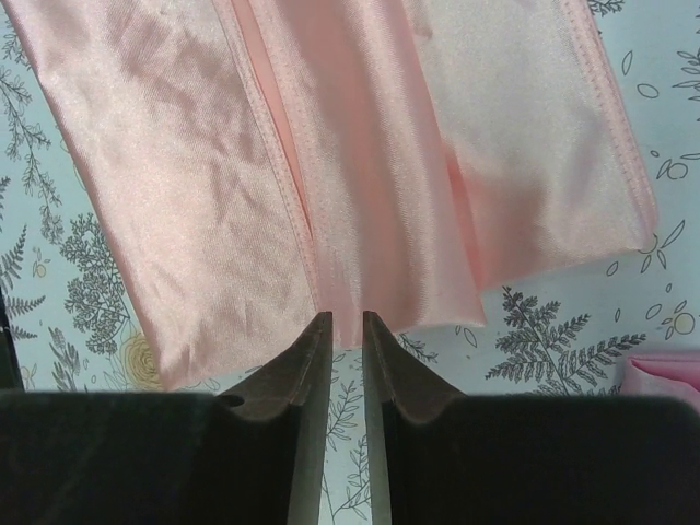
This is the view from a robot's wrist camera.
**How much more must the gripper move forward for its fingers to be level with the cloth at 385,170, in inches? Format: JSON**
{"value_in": 2.1}

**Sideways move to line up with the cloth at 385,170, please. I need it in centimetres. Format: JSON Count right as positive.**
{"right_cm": 1.5}

